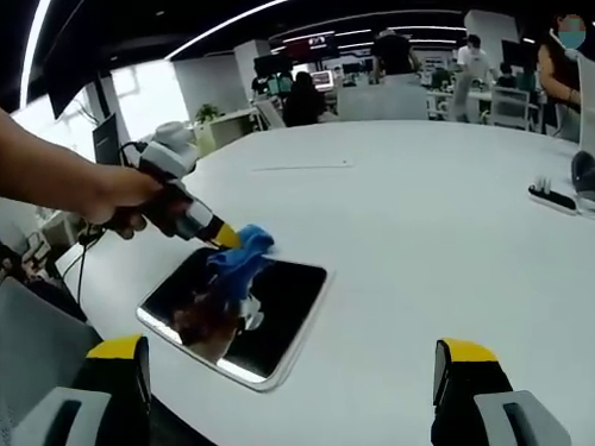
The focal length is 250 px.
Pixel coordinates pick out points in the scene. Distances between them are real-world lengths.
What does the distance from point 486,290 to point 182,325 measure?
0.35m

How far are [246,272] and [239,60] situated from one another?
6133 millimetres

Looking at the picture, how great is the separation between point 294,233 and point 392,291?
0.585 feet

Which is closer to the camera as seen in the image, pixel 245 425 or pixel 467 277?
pixel 245 425

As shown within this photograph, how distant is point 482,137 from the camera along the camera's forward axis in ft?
2.23

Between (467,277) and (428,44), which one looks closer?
(467,277)

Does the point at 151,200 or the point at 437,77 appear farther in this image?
the point at 437,77

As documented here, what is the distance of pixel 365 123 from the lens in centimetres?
101.5

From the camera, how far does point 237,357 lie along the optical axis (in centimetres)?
21.1

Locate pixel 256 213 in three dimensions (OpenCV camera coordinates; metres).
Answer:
(-0.076, -0.018, 0.463)

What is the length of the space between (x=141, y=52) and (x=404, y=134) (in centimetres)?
512.0

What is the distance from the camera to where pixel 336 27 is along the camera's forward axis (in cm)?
403.7

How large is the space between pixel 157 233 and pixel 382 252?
447 millimetres

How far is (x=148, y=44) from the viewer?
3046mm

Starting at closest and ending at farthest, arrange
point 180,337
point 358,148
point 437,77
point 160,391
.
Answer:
point 160,391 → point 180,337 → point 358,148 → point 437,77

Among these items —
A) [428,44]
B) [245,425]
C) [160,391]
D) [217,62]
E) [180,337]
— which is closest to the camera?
[245,425]

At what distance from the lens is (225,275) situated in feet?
1.03

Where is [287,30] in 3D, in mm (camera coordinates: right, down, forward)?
(-111, -4181, 4258)

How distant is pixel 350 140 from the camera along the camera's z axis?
2.588 feet

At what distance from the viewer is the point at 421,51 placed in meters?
3.96

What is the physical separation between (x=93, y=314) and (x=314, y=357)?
0.35 m

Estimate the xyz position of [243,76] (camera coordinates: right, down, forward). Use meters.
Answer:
(-1.199, -3.465, 5.092)

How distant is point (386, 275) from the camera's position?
0.902 feet
